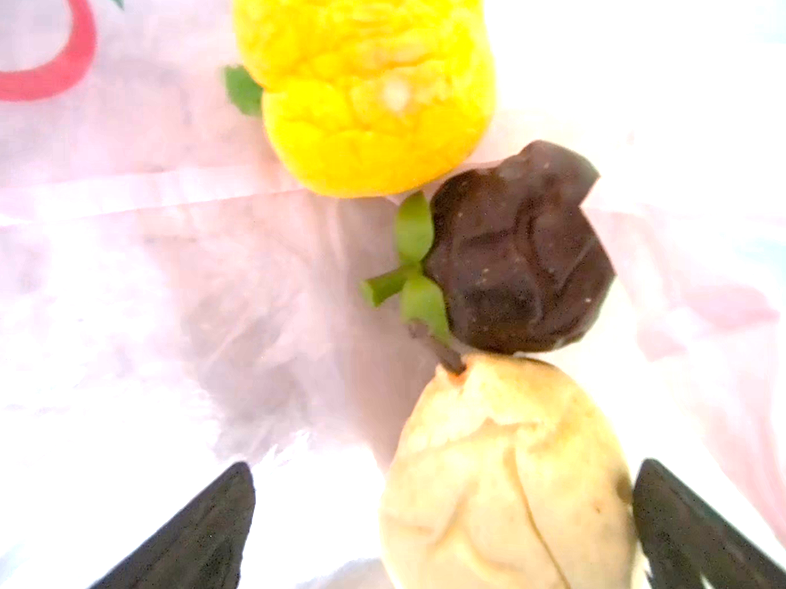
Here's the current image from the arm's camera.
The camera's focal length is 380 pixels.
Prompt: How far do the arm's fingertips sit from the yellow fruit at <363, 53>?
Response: 3.7 in

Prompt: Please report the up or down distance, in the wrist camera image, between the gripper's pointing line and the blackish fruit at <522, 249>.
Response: 1.8 in up

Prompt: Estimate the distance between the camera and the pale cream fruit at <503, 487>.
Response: 3.3 in

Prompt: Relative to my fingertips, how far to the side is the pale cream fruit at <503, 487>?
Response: 0.5 in to the right

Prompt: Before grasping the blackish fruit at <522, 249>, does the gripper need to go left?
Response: Nope

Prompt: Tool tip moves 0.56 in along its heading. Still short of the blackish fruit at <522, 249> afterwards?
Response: Yep

